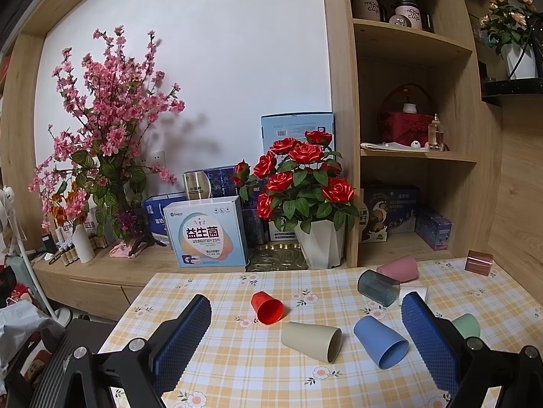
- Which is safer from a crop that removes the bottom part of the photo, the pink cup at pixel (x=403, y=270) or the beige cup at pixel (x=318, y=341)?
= the pink cup
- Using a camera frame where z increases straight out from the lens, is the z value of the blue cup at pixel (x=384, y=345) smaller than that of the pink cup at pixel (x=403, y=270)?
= yes
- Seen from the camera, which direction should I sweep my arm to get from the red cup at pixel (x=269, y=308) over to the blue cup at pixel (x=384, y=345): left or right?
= right
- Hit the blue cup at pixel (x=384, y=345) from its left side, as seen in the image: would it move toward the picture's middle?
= no
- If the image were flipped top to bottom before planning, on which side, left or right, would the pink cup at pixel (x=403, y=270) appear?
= right
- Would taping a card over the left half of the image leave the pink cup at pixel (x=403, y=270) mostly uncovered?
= yes
